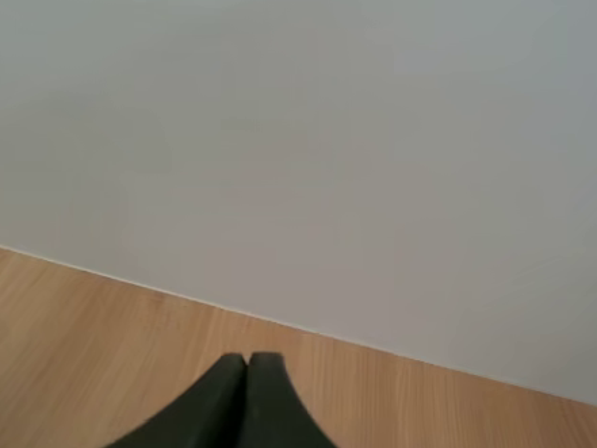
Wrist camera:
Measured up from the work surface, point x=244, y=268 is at 2 inches.
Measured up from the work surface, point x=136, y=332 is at 0 inches.
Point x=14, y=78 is 6 inches above the work surface.
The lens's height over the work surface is 13 inches.
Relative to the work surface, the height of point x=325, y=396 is 0 inches.
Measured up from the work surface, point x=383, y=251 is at 4 inches.
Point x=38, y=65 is 7 inches above the work surface.
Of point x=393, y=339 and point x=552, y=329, point x=552, y=329 is higher.
